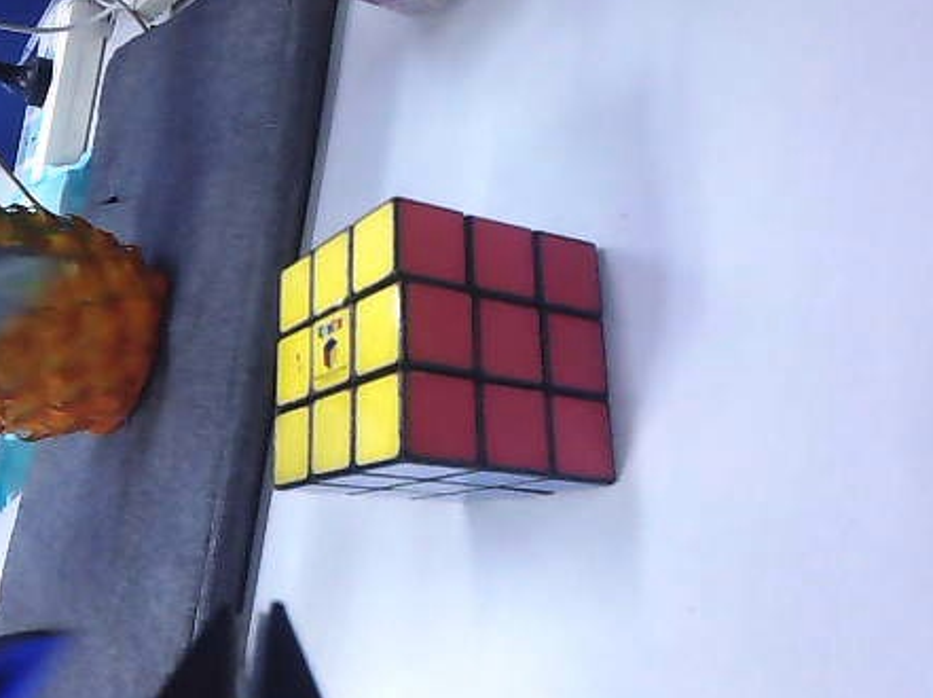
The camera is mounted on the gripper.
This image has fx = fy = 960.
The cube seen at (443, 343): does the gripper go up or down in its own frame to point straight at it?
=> down
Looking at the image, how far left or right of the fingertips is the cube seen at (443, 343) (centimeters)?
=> 2.9 cm right
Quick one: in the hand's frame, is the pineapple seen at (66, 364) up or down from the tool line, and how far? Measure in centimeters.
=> 17.9 cm down
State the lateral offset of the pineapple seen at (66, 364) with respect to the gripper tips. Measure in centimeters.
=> 11.4 cm left
